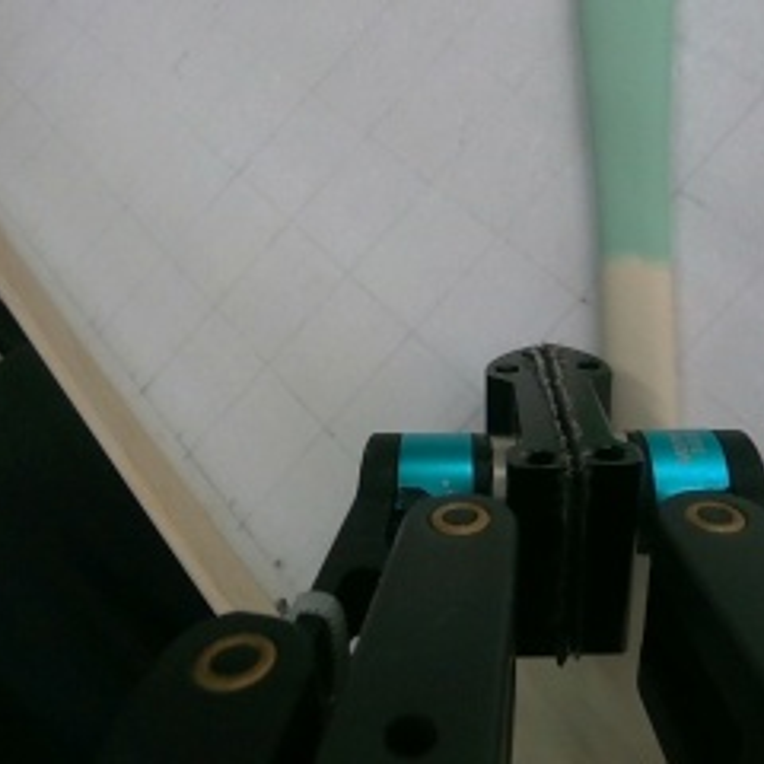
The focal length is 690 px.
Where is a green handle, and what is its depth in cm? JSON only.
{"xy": [622, 151], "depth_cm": 12.0}
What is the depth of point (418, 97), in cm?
14.0
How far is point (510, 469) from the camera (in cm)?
7.6
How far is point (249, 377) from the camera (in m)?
0.136
